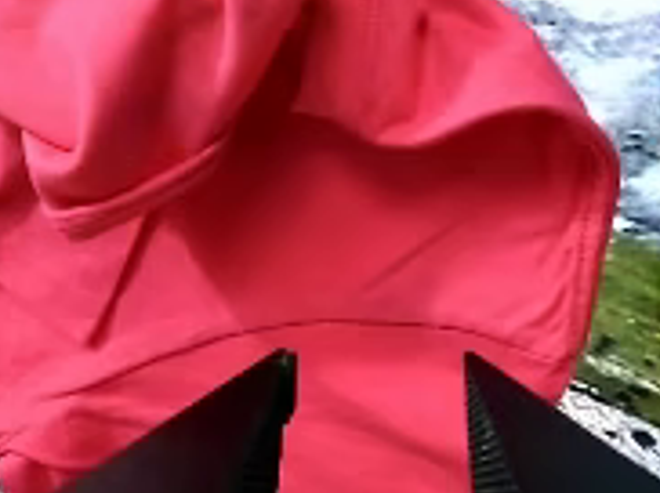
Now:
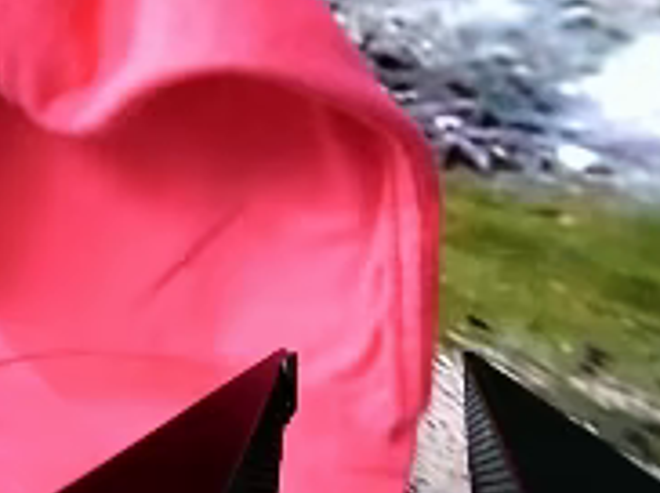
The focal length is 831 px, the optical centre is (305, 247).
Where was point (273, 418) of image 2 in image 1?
on the gripper
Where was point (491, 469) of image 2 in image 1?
on the gripper
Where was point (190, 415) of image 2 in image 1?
on the gripper
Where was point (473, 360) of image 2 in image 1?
on the gripper
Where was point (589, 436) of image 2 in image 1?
on the gripper
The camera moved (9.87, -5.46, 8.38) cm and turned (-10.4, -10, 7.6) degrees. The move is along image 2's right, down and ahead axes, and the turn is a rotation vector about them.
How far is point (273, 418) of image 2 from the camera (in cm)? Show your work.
In image 1: it moves with the camera, so can't triangulate
Depth by eye ≈ 14.5 cm
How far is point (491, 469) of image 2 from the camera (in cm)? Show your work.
In image 1: it moves with the camera, so can't triangulate
Depth by eye ≈ 13.8 cm
